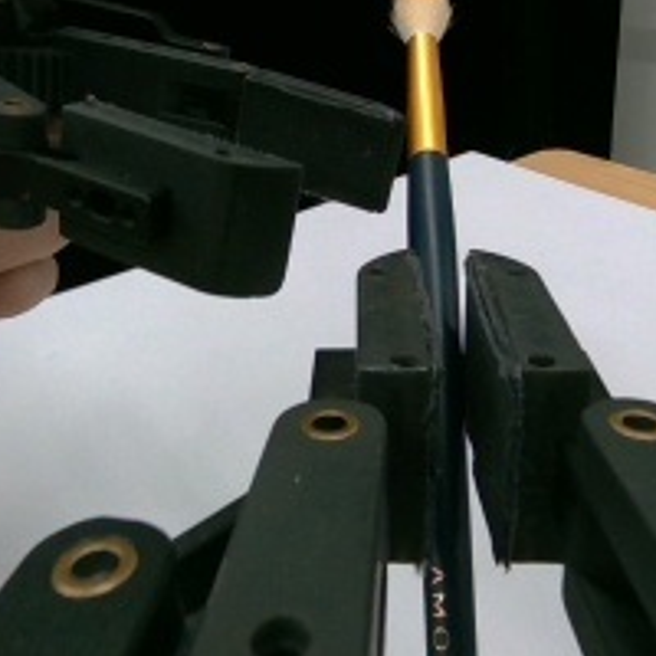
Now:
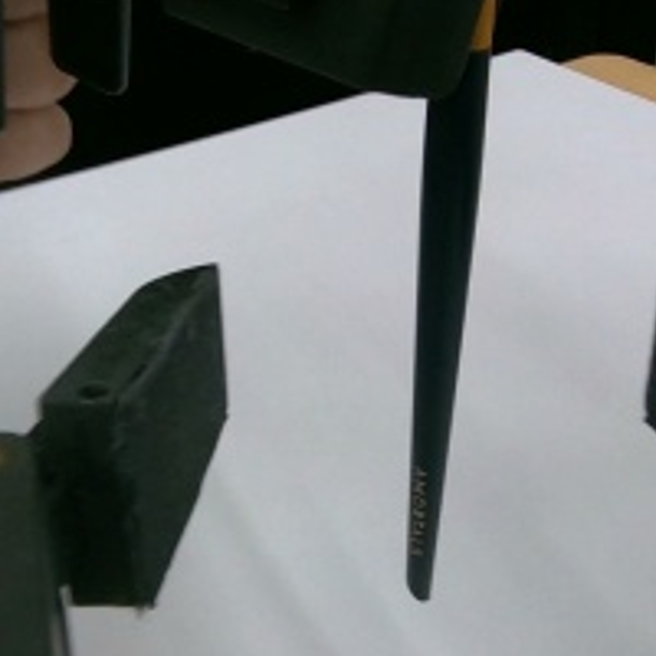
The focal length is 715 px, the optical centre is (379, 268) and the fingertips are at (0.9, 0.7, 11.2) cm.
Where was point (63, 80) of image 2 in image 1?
[58, 240]
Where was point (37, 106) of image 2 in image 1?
[34, 261]
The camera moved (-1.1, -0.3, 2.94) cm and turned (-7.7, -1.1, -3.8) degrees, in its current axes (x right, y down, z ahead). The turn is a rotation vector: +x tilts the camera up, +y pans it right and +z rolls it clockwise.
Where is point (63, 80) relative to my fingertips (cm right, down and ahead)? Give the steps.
Match in image 1: (58, 240)
Lens distortion: too large to triangulate
Depth by eye ≈ 15.2 cm
Right of the camera = (x − centre x) × depth ÷ focal length = (63 − 379) × 15.2 ÷ 715 = -6.7 cm
Down from the camera = (y − centre y) × depth ÷ focal length = (80 − 268) × 15.2 ÷ 715 = -4.0 cm
Offset = (right, down, depth) − fingertips = (-6.7, -4.0, 15.2) − (0.9, 0.7, 11.2) = (-7.6, -4.7, 4.0) cm
If I closed now, would that point be between the fingertips? no
